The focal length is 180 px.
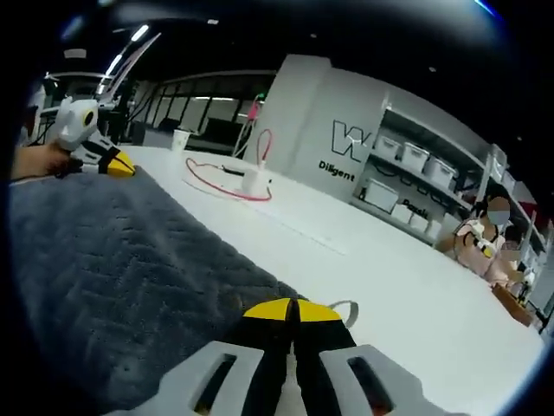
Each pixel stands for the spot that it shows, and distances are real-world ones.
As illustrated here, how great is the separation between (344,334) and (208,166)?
1.779 ft

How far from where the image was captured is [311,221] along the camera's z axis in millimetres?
364

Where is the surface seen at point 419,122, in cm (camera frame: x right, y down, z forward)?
(140.0, -99.7, 138.3)

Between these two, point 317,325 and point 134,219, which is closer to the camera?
point 317,325

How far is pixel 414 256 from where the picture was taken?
410 millimetres

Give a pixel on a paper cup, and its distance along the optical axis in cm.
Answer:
[181,139], 57.0 cm

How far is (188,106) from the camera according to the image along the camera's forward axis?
3.641 metres

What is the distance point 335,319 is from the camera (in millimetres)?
81

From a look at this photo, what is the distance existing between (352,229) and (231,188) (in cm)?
29.7

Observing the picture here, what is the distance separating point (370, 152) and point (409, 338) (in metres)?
1.859

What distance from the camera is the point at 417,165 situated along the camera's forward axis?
148.5cm

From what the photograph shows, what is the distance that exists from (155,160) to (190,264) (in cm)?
42.1

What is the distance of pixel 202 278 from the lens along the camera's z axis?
106 millimetres

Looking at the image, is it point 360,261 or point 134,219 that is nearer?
point 134,219

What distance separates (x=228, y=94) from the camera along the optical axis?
3.248 meters

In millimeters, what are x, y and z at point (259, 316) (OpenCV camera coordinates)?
(-15, 51, 83)

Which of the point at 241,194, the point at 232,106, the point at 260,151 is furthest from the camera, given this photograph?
the point at 232,106

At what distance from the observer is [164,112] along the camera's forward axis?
3924 millimetres
